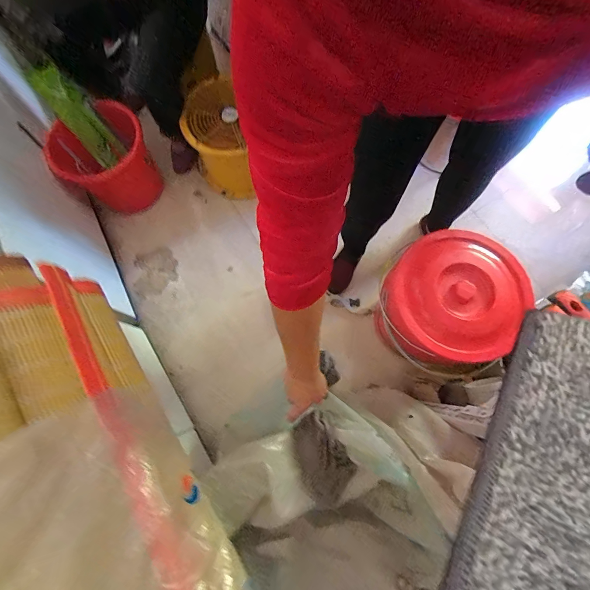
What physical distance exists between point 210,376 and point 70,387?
1.971 feet

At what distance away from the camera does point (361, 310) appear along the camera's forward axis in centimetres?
115.3

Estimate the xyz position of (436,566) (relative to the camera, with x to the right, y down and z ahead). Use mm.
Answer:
(215, 412, 479)

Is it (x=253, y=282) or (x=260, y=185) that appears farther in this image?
(x=253, y=282)

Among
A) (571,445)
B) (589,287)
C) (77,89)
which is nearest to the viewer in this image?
(571,445)

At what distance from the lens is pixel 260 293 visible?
1.159m

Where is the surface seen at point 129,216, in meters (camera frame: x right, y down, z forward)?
(-0.630, -0.297, 1.203)

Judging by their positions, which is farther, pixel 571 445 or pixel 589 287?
pixel 589 287

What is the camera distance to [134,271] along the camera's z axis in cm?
118.3

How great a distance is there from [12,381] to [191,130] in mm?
880

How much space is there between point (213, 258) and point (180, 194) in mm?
403

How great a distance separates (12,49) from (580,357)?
143.0 centimetres

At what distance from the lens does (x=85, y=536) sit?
36.0 cm

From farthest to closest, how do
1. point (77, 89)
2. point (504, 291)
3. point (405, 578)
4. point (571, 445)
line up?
point (77, 89), point (504, 291), point (405, 578), point (571, 445)

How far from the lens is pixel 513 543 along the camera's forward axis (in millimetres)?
97

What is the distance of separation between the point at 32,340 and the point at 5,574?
284 millimetres

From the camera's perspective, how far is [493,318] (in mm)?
732

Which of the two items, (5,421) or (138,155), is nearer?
(5,421)

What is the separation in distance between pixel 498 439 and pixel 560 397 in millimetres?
30

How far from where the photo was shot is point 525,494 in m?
0.104

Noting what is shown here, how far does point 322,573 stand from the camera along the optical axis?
577 mm

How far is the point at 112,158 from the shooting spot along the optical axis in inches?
43.24

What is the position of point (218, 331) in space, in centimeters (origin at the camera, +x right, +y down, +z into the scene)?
(-27.4, 12.9, 112.9)
